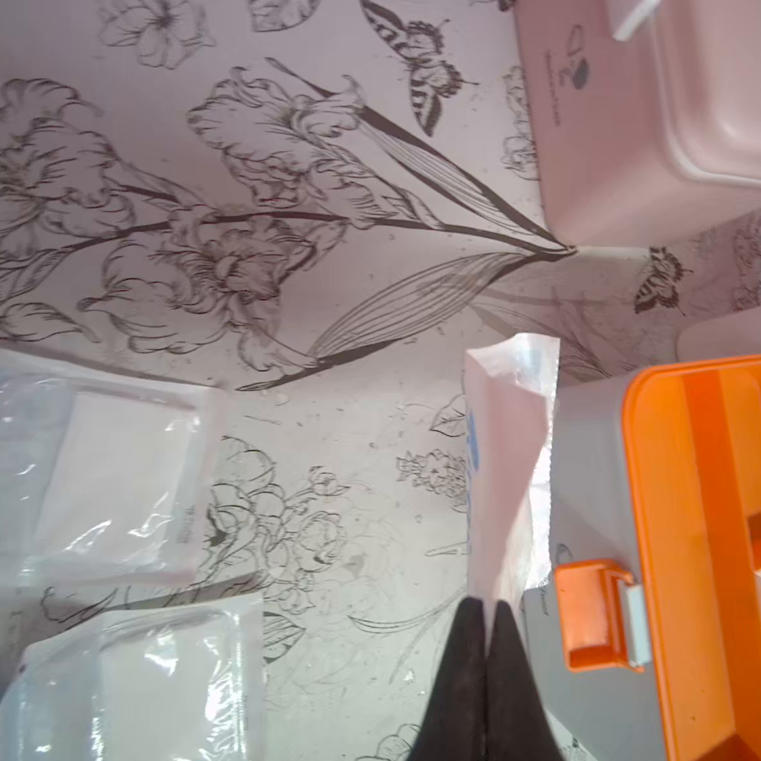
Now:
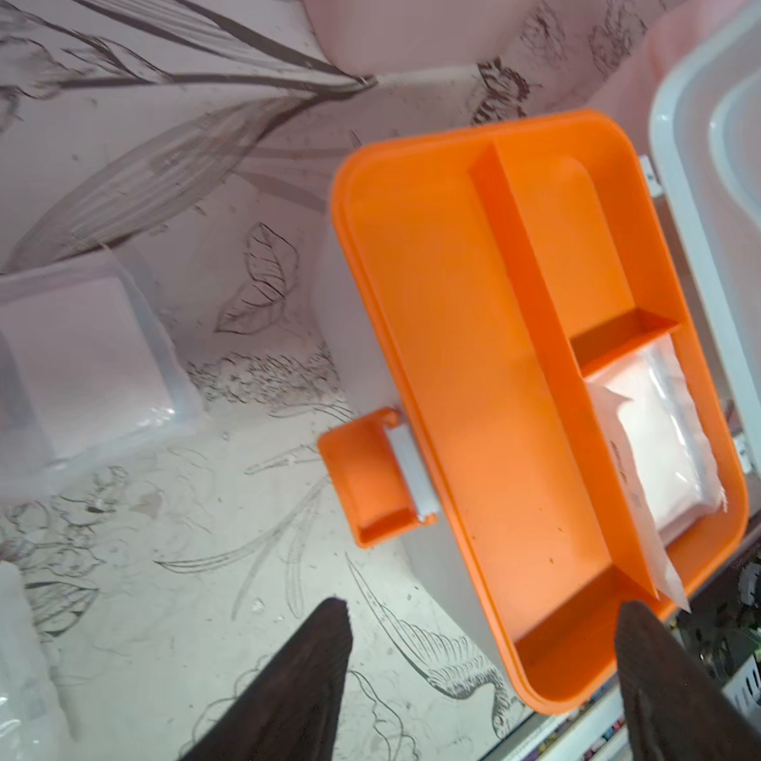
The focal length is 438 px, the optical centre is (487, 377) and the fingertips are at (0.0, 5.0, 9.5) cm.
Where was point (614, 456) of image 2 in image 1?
out of view
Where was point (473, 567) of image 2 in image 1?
[667, 709]
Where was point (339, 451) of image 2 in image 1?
[570, 587]
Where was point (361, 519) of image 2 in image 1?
[570, 644]
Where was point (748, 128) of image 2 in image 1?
out of view
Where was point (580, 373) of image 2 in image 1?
[753, 566]
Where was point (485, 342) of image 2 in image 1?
[676, 516]
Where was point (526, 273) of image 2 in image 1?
[719, 471]
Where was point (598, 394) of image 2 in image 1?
out of view
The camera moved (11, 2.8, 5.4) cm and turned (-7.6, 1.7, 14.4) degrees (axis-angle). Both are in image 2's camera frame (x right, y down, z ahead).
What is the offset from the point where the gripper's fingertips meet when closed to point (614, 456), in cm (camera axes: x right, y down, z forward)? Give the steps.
Match in image 1: out of view, so can't triangulate
Depth by eye ≈ 19.5 cm
Right of the camera ≈ 5.7 cm
Down from the camera ≈ 3.3 cm
From the fingertips = (right, down, depth) - fingertips = (5.7, 3.3, 19.5) - (0.0, 5.0, 9.5) = (5.7, -1.7, 10.0) cm
Between the fingers? no
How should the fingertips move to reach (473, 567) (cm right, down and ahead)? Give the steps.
Match in image 1: (667, 709)
Lens distortion: small
Corrected for the turn = (667, 709) rotated by (7.6, -1.7, -14.4) degrees = (702, 576)
Disparity in x = 702 - 473 = 229 px
Pixels from centre = 702 - 487 = 215 px
Depth = (focal length * move right - pixels from centre * move ahead) / disparity = (438 * 11 - 215 * 5.4) / 229 = (4818 - 1161) / 229 = 3657 / 229 = 16.0 cm
Right of the camera ≈ -0.5 cm
Down from the camera ≈ 6.5 cm
From the fingertips = (right, down, depth) - fingertips = (-0.5, 6.5, 16.0) - (0.0, 5.0, 9.5) = (-0.5, 1.5, 6.5) cm
Between the fingers? no
